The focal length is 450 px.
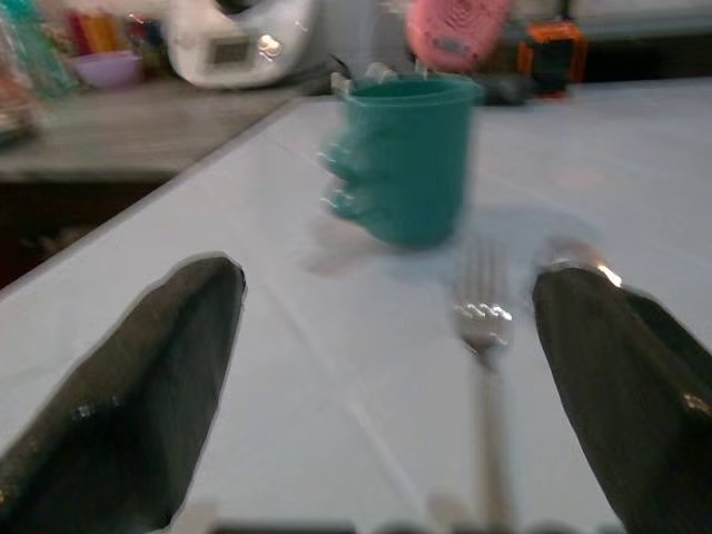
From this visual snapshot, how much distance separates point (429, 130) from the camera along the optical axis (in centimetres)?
23.8

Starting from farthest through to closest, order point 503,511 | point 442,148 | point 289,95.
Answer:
point 289,95, point 442,148, point 503,511

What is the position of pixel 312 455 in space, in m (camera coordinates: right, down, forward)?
(-0.017, 0.073, 0.169)

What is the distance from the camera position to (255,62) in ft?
2.722

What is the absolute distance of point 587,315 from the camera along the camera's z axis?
79 millimetres

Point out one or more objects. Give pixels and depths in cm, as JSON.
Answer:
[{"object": "teal mug", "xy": [403, 156], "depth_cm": 24.5}, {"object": "fork", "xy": [482, 322], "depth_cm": 22.4}]

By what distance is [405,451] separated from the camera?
167 mm

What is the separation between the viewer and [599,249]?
27.3cm

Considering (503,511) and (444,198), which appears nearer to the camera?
(503,511)

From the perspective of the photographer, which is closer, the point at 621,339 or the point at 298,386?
the point at 621,339

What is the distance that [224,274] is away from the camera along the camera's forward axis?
0.295ft

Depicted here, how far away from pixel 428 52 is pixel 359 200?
44.9 centimetres

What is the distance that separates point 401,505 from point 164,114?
0.785 m

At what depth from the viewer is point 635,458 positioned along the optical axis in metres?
0.067

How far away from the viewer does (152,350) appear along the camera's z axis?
0.063 m

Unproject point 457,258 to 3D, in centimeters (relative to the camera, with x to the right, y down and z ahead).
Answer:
(6.2, -0.1, 27.8)

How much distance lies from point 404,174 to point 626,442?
0.197 m

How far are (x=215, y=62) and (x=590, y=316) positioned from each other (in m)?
0.922
